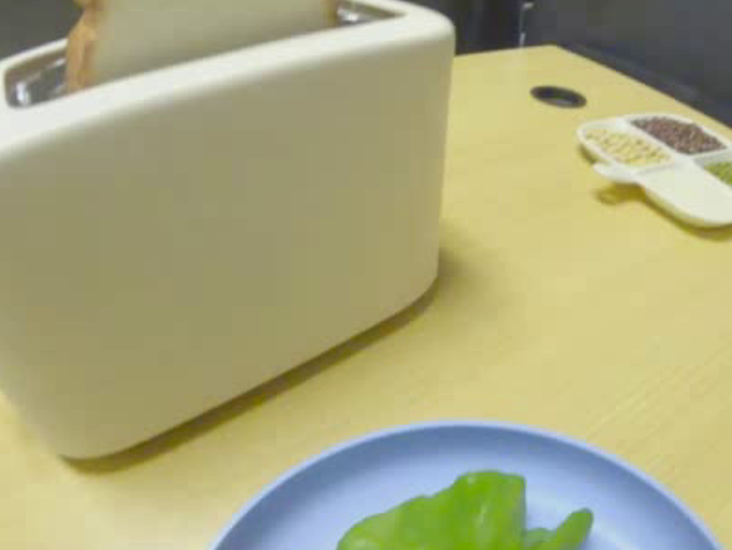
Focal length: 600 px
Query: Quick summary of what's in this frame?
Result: A cream toaster with bread in it stands on a light wooden table, with a blue plate holding a green pepper-like item and a white divided dish of grains or beans nearby.
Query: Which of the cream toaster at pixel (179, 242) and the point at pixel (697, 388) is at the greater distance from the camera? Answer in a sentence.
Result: The more distant is the point at pixel (697, 388).
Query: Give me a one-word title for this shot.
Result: Breakfast
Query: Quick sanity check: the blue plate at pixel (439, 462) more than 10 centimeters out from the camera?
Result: Yes.
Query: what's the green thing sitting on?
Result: The green item is on the blue plate.
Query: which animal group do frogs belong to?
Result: Frogs are amphibians.
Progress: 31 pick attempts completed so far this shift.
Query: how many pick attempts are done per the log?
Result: 31 pick attempts
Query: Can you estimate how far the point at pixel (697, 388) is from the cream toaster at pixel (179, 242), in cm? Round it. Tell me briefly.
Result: Around 26 centimeters.
